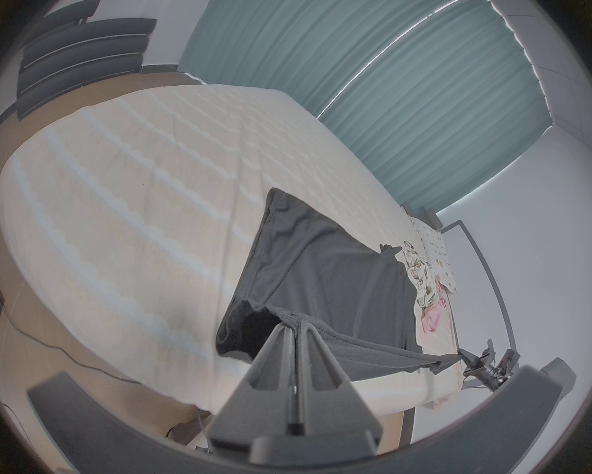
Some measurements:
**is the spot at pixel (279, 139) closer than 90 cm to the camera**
Yes.

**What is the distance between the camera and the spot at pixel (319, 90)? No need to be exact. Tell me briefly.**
It's about 118 cm away.

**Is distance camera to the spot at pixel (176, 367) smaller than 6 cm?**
No.

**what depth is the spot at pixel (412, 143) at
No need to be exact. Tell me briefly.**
I'd say 128 cm.

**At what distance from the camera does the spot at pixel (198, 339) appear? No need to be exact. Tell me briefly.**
Depth: 14 cm.

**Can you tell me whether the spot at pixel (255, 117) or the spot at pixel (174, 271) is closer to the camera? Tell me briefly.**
The spot at pixel (174, 271), it seems.

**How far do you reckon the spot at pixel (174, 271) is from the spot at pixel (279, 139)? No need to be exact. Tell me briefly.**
About 48 cm.

